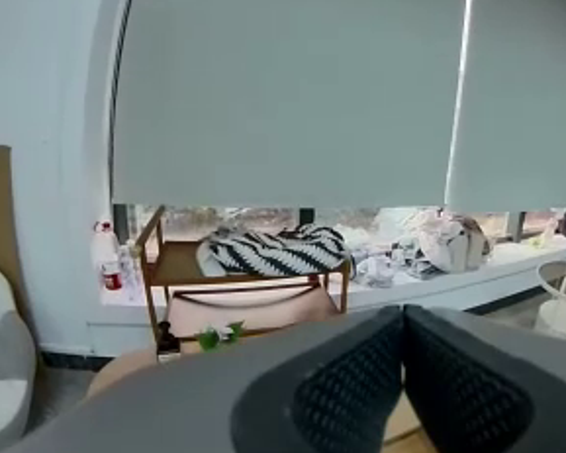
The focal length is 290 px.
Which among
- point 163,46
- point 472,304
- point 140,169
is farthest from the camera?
point 472,304

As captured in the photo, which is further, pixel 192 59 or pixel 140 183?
pixel 140 183

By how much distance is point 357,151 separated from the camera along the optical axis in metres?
1.429

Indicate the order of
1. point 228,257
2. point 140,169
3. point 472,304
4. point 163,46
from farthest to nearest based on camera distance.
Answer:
1. point 472,304
2. point 140,169
3. point 163,46
4. point 228,257

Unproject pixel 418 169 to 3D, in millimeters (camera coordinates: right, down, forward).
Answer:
(730, -305, 1500)

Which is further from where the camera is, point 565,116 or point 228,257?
point 565,116

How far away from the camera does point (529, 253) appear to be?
1.684m

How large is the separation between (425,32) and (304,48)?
0.688 metres

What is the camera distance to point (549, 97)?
1425 millimetres

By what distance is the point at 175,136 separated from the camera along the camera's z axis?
4.358ft

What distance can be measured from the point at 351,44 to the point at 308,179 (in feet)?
2.291

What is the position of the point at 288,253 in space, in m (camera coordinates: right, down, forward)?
(0.018, 0.089, 1.009)

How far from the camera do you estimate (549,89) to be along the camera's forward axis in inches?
55.16

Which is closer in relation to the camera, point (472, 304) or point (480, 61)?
point (480, 61)

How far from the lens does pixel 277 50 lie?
1.235m

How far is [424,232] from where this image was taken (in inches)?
61.64

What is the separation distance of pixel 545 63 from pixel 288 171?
199.9cm

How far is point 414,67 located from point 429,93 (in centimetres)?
17.1

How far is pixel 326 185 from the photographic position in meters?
1.468

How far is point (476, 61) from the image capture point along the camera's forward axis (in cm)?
130.5

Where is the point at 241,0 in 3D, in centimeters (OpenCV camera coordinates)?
(-25.9, -96.3, 115.2)

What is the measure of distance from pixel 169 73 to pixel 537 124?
90.94 inches

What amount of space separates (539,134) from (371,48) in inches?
57.87
